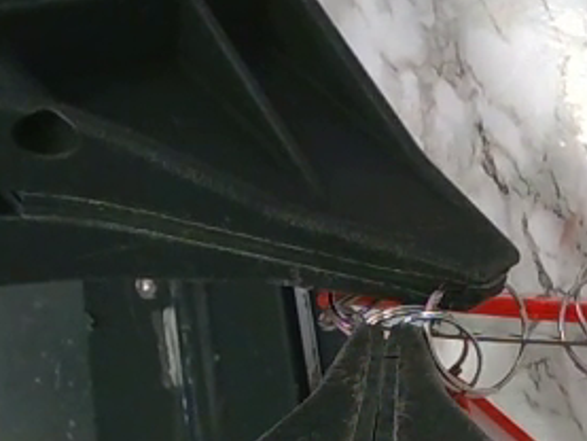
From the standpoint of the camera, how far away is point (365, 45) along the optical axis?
343mm

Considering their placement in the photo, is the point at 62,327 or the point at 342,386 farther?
the point at 62,327

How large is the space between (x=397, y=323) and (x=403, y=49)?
0.679 feet

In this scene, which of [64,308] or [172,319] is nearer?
[172,319]

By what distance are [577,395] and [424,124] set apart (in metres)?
0.118

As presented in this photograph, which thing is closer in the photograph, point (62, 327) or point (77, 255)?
point (77, 255)

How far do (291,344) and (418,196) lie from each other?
0.208m

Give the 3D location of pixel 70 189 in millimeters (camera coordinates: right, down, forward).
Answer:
(-36, -5, 144)

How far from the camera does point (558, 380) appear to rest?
0.272 meters

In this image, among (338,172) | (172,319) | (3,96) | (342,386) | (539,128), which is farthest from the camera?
(172,319)

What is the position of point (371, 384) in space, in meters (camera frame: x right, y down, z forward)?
(0.011, 0.022, 0.110)

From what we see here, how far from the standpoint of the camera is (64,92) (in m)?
0.155

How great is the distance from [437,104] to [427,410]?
0.758ft

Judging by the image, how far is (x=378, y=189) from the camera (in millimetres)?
152

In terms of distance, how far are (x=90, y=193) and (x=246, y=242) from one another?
27 millimetres

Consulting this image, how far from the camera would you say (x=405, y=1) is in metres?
0.331

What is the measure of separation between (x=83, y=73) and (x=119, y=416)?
279 mm

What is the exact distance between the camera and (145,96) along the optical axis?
15.9 cm

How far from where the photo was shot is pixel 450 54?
31.5cm

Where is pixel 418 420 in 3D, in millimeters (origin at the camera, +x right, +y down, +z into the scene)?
(15, 23, 96)

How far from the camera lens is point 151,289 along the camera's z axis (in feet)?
1.315

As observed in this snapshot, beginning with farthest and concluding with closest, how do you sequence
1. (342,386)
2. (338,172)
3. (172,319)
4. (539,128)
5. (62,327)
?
(62,327)
(172,319)
(539,128)
(338,172)
(342,386)

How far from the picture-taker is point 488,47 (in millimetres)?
304
